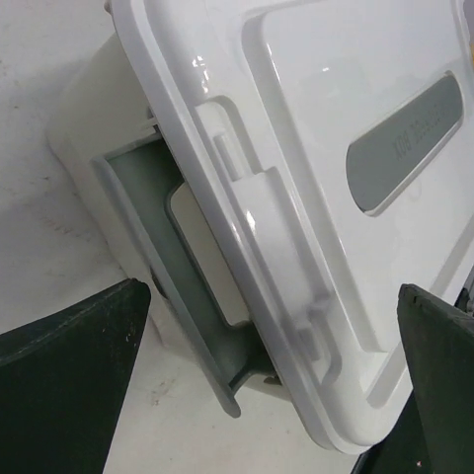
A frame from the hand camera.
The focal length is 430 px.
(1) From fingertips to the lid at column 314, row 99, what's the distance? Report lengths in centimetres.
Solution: 7.5 centimetres
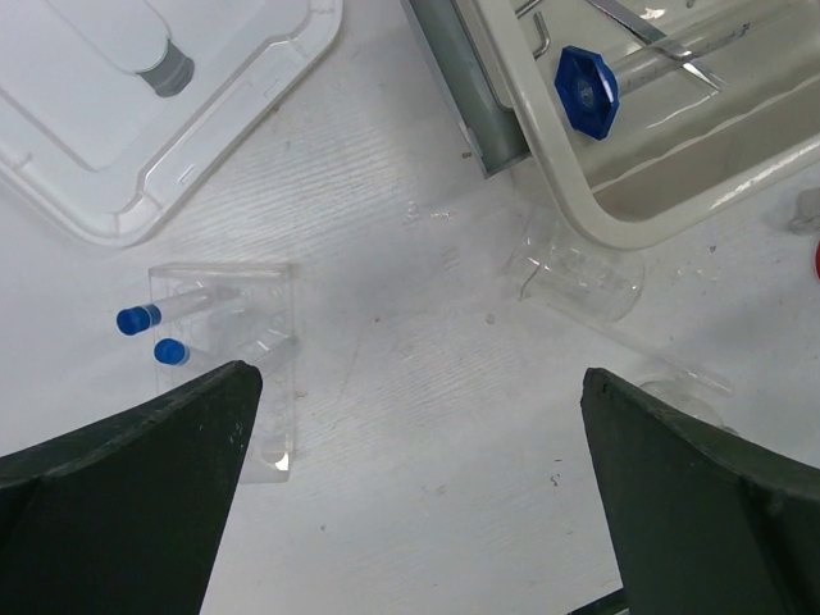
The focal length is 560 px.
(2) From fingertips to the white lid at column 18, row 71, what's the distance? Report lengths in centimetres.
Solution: 32.8 centimetres
